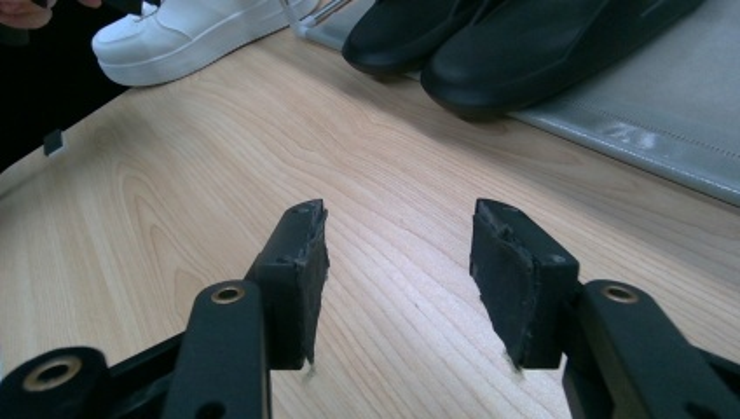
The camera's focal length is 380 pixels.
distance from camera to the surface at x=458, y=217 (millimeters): 224
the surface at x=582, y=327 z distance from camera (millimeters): 68
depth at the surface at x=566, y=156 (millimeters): 229
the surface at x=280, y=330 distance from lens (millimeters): 74
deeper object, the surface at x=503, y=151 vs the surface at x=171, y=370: surface at x=503, y=151
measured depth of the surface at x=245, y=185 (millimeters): 295
